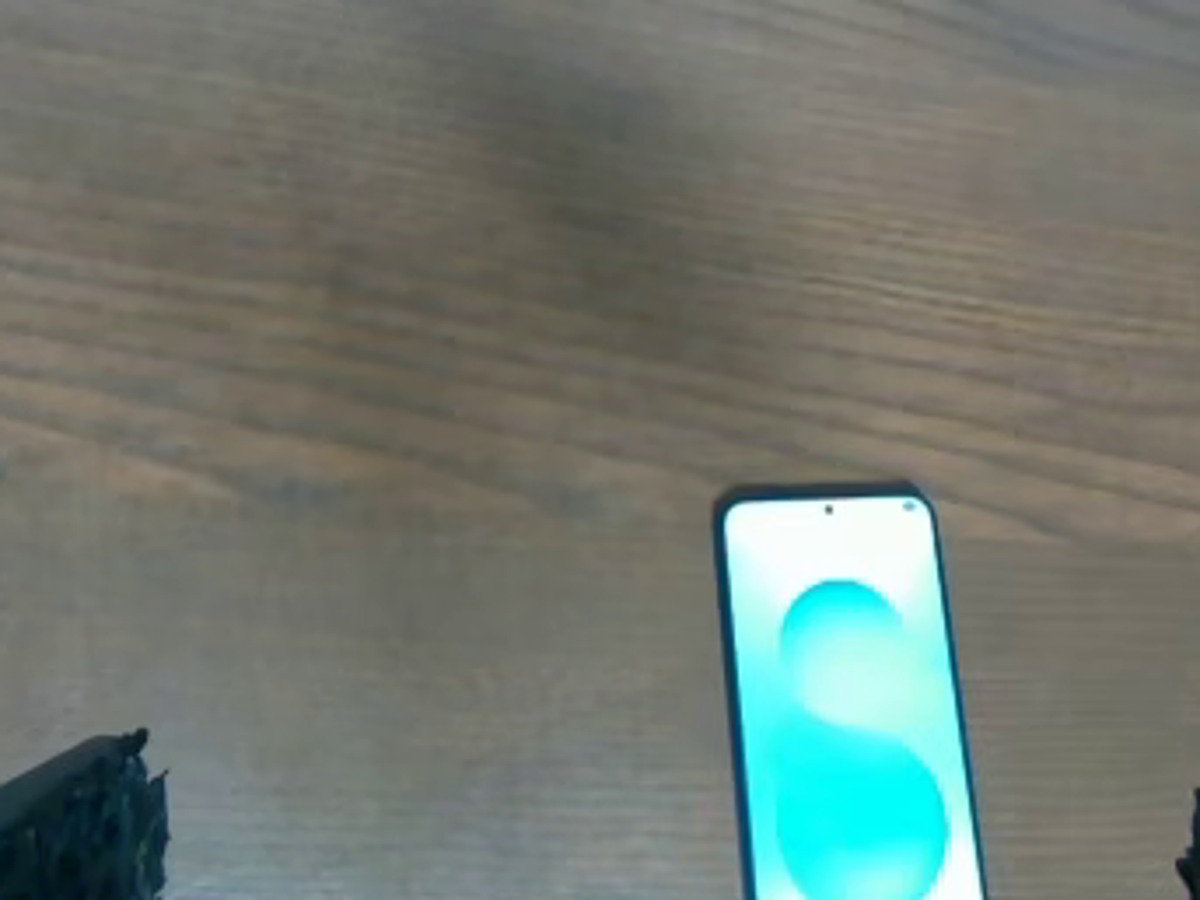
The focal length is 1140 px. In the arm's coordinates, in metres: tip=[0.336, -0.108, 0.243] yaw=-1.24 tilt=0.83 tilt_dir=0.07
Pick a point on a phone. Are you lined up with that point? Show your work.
Phone: pixel (855, 775)
Spot straight below the gripper: (441, 804)
Offset right in the picture ≈ 0.124 m
Offset up in the picture ≈ 0.009 m
Picture right, in the arm's axes = (cos(yaw), sin(yaw)) = (cos(-1.24), sin(-1.24)) = (0.325, -0.946)
Picture up, in the arm's axes = (-sin(yaw), cos(yaw)) = (0.946, 0.325)
Move = offset right · picture right + offset up · picture up = 0.124 · (0.325, -0.946) + 0.009 · (0.946, 0.325) = (0.049, -0.114) m
Goal = tip + move = (0.336, -0.108) + (0.049, -0.114) = (0.385, -0.222) m
Distance to move = √(0.049² + (-0.114)²) = 0.124 m
Lined up (within 0.02 m)? 0.124 ≥ 0.02, so no
